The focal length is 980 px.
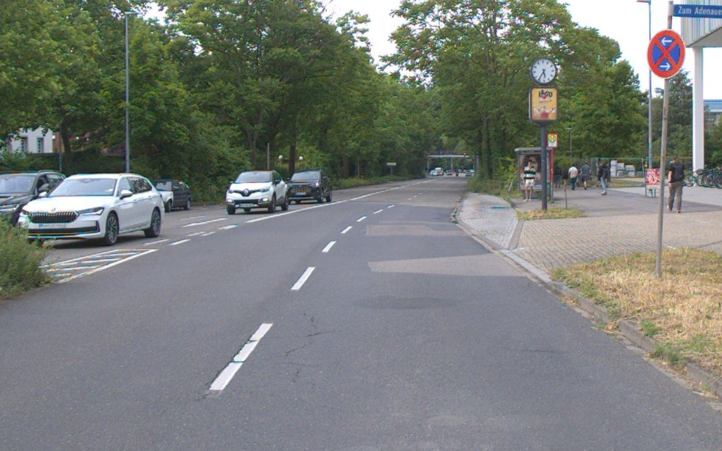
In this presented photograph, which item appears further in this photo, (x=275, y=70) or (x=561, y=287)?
(x=275, y=70)

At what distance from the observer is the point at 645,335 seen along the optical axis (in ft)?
29.3

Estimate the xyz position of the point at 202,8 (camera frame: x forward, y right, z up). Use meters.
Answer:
(62.69, -10.09, 13.18)

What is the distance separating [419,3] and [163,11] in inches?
713

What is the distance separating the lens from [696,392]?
7.02m

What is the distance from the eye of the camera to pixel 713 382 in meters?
6.89

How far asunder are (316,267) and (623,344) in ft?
27.8

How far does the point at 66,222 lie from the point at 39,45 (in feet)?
71.4

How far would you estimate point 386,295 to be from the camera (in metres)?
13.0

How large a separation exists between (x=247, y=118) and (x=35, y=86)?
2705 cm

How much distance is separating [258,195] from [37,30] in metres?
13.9

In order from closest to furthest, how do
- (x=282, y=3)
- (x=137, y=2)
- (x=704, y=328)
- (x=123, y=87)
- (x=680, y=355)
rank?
1. (x=680, y=355)
2. (x=704, y=328)
3. (x=123, y=87)
4. (x=137, y=2)
5. (x=282, y=3)

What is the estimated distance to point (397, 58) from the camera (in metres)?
69.8

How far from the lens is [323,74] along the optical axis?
72.6 m

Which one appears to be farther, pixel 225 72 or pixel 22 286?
pixel 225 72

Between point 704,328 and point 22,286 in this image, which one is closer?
point 704,328

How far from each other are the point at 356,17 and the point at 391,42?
9.60 meters

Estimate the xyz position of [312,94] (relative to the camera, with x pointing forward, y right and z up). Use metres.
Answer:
(67.35, -3.32, 8.57)

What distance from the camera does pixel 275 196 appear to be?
36969 millimetres

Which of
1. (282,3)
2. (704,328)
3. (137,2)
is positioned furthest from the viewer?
(282,3)

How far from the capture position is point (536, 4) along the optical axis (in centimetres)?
7151

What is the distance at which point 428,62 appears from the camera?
250ft

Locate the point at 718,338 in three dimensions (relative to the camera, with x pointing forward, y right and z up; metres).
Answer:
(8.23, 3.03, -0.92)
